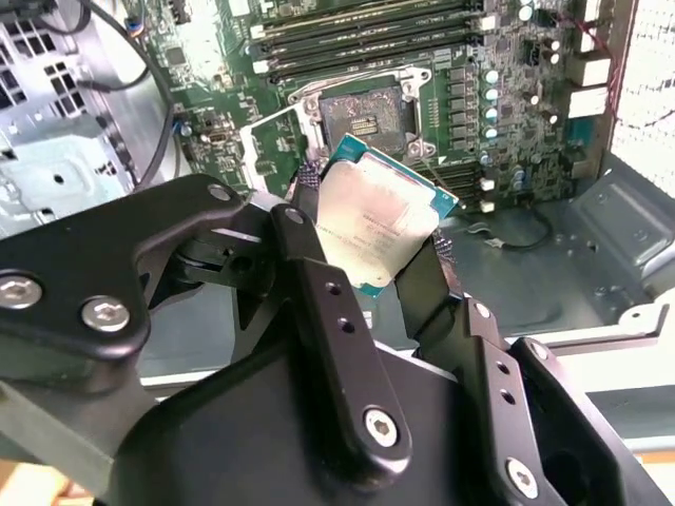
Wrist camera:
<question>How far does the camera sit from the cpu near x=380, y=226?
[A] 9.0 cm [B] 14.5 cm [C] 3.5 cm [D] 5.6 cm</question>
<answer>B</answer>
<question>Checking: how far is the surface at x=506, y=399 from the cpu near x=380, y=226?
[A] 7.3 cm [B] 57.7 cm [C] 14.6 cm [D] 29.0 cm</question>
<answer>A</answer>
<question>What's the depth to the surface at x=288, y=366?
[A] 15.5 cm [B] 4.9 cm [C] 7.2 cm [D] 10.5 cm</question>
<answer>C</answer>
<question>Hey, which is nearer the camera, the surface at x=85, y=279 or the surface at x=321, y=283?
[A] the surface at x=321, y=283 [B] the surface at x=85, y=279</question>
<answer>B</answer>
